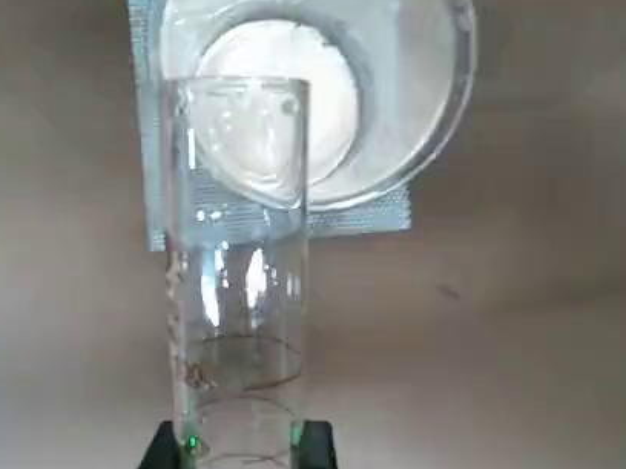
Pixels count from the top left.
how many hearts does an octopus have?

An octopus has three hearts.

What depth does the camera see the graduated cylinder located at [238, 327] at? A rough figure will do. Spell it out.

One hundred twenty-five millimetres

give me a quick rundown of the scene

A clear cylinder with reddish-brown ring markings stands between the dark gripper tips at the bottom of the view. Beyond it, a clear round dish with a white disc-shaped area sits on a pale blue textured sheet or packet. The surface underneath is a plain brownish colour.

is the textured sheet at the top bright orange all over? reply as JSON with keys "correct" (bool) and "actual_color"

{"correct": false, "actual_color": "pale blue-grey"}

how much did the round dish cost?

Can't tell from a photo.

Compute the norm of the vector from the graduated cylinder located at [238, 327] to the point at [134, 313]. A rough figure will do. Spell it out.

Three hundred five millimetres

From where this photo was taken, how far away is the point at [316, 98]? A rough figure will do. Spell it out.

Two hundred eighty-two millimetres

